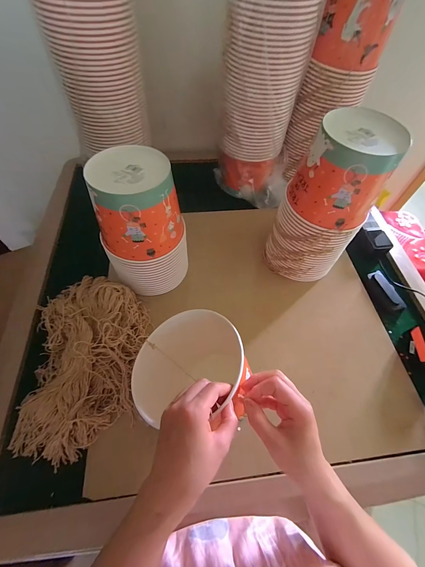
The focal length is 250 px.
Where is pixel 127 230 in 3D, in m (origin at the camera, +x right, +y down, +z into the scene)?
(-0.136, -0.085, 0.399)

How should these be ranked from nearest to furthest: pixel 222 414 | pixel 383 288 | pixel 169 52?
pixel 222 414 → pixel 383 288 → pixel 169 52

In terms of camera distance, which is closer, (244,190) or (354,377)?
(354,377)

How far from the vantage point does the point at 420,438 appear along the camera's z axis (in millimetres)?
432

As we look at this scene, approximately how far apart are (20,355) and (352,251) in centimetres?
76.9

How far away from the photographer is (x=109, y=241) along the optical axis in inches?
17.15

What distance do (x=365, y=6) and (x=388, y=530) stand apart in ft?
5.005

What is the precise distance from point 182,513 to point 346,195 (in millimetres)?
453

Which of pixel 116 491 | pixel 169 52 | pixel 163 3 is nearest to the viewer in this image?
pixel 116 491

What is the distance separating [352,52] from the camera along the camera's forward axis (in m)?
0.492

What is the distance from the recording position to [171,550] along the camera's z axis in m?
0.323

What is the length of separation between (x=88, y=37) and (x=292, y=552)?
2.606 feet

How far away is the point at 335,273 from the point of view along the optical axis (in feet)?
1.998

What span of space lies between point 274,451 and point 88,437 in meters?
0.312

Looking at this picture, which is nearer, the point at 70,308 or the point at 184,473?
the point at 184,473

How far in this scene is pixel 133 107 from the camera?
52.3 cm

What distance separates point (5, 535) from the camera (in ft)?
1.508

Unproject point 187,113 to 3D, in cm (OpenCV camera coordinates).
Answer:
(-8.0, -55.4, 81.2)

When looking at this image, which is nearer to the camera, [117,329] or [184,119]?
[117,329]

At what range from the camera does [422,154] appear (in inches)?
43.08

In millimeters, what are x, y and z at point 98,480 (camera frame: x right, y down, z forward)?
(-178, 309, 391)

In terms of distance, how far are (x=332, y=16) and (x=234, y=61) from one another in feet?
0.662

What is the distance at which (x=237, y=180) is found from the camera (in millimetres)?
667
